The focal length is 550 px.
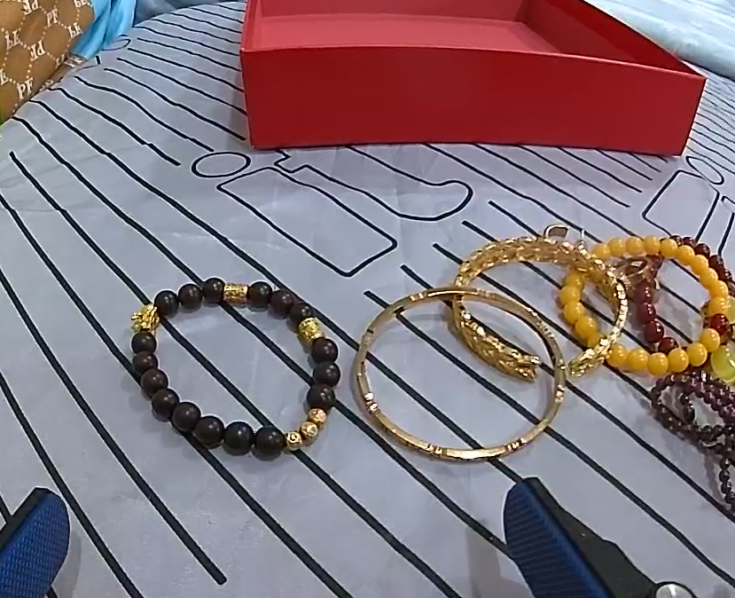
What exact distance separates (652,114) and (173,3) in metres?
0.439

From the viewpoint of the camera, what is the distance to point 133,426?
0.456 ft

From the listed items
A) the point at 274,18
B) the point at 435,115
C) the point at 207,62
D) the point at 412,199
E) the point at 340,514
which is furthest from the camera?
the point at 274,18

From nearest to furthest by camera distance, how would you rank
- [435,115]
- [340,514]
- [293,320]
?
[340,514] < [293,320] < [435,115]

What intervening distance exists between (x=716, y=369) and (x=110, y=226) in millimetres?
234

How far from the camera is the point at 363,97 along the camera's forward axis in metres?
0.232

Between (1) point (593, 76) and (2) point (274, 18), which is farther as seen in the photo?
(2) point (274, 18)

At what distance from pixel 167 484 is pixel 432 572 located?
0.232ft

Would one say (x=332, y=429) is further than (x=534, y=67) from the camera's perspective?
No

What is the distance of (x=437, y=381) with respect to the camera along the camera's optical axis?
0.158 metres

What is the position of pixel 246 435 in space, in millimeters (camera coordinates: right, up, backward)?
(-31, -35, -136)

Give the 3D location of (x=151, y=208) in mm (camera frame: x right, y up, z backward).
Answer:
(-87, 38, -209)

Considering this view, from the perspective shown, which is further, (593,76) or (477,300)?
(593,76)

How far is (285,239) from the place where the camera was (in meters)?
0.198

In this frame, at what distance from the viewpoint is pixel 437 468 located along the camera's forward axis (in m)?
0.139

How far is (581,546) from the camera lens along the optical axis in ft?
0.278

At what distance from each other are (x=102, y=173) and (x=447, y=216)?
0.512 ft

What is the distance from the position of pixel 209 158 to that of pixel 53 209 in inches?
2.95

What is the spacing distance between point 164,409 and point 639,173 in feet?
0.810

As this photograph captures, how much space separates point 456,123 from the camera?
0.809 ft

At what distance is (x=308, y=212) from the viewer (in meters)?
0.210

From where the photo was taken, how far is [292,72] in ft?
0.719

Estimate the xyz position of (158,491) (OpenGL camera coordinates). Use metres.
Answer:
(-0.053, -0.050, -0.127)
